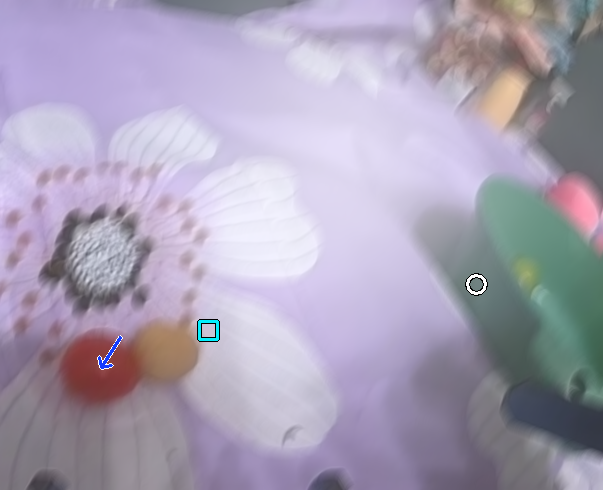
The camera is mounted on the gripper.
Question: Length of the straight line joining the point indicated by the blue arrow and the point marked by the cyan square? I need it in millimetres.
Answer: Somewhere around 62 mm.

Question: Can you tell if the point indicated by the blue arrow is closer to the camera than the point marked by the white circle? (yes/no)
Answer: Yes.

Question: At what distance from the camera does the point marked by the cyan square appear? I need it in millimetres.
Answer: Depth: 216 mm.

